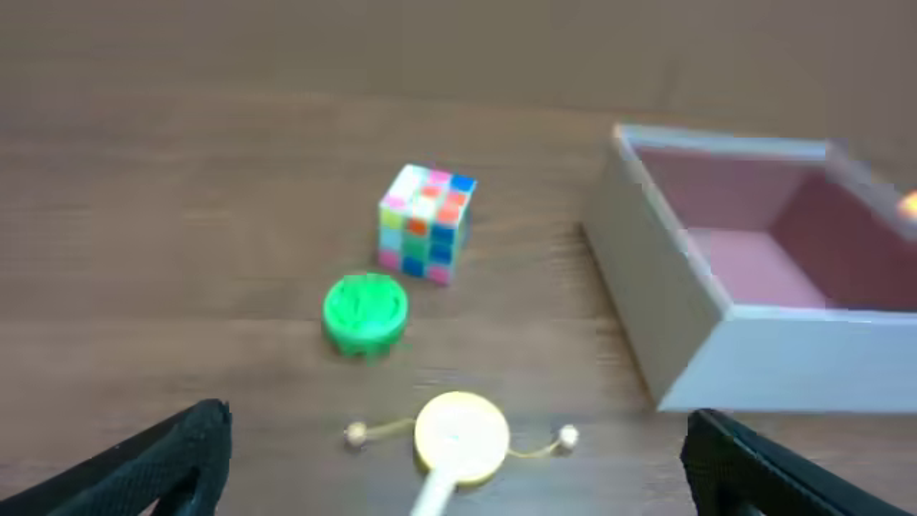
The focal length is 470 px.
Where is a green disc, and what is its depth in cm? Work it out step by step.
Pixel: (364, 310)
Edge pixels: (324, 315), (406, 315)
Apparent size = 406 − 324 = 82 px
Actual size ≈ 4.9 cm
Depth = focal length × actual size / apparent size = 470 × 4.9 / 82 = 28.1 cm
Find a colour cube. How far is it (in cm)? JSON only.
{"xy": [424, 214], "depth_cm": 31.1}
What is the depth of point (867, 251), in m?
0.342
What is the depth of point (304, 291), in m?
0.323
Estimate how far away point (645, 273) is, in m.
0.302
